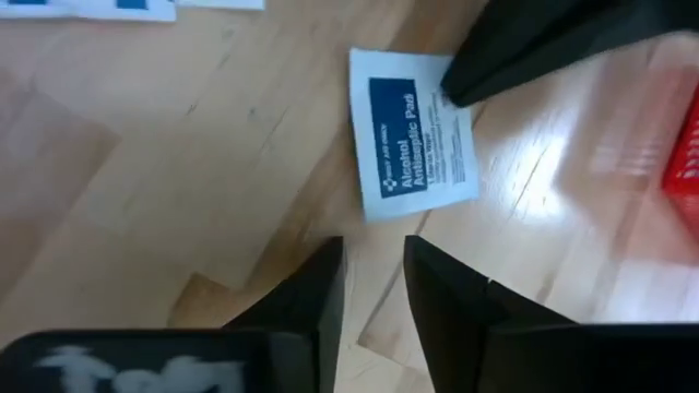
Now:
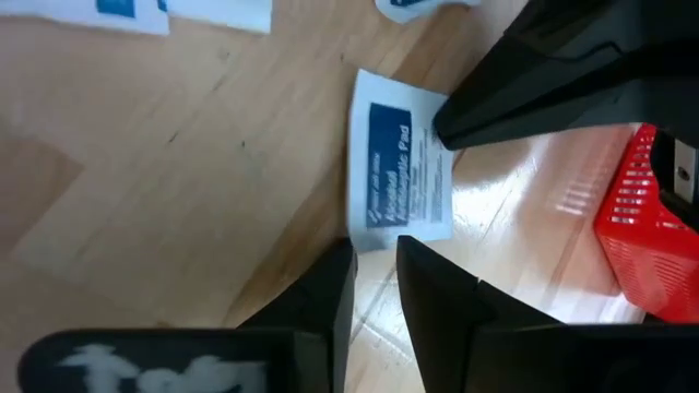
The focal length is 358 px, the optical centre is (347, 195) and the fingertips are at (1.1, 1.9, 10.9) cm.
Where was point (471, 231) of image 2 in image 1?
[503, 192]
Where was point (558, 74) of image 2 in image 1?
[556, 4]
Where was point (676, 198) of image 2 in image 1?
out of view
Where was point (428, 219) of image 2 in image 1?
[450, 182]
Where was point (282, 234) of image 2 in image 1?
[293, 204]
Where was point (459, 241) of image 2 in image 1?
[490, 202]
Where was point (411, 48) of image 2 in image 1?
[407, 13]
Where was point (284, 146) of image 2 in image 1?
[290, 114]
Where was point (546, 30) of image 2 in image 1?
out of view
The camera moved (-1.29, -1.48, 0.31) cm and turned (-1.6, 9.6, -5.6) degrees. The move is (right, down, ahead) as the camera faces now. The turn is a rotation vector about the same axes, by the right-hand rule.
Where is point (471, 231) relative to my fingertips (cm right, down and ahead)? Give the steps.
Same point in image 1: (503, 192)
Lens distortion: small
Corrected for the turn = (503, 192) rotated by (1.6, -9.6, 5.6) degrees = (436, 194)
Disparity in y = 194 - 231 = -37 px
Pixels from centre = 194 - 195 = -1 px
Depth = (focal length * move down - pixels from centre * move ahead) / disparity = (358 * (-1.48) - (-1) * 0.31) / (-37) = (-529.84 - (-0.31)) / (-37) = -529.53 / (-37) = 14.3 cm
Right of the camera = (x - centre x) * depth / focal length = (471 - 347) * 14.3 / 358 = 5.0 cm
Down from the camera = (y - centre y) * depth / focal length = (231 - 195) * 14.3 / 358 = 1.4 cm
From the fingertips = (right, down, depth) - fingertips = (5.0, 1.4, 14.3) - (1.1, 1.9, 10.9) = (3.9, -0.5, 3.4) cm
If I closed now, would that point be between the fingertips? no
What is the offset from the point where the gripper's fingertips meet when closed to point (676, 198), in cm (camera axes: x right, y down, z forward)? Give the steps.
Same point in image 1: out of view, so can't triangulate
Depth by eye ≈ 14.2 cm
Right of the camera ≈ 13.3 cm
Down from the camera ≈ 0.1 cm
From the fingertips = (right, down, depth) - fingertips = (13.3, 0.1, 14.2) - (1.1, 1.9, 10.9) = (12.2, -1.8, 3.3) cm
If I closed now, would that point be between the fingertips? no
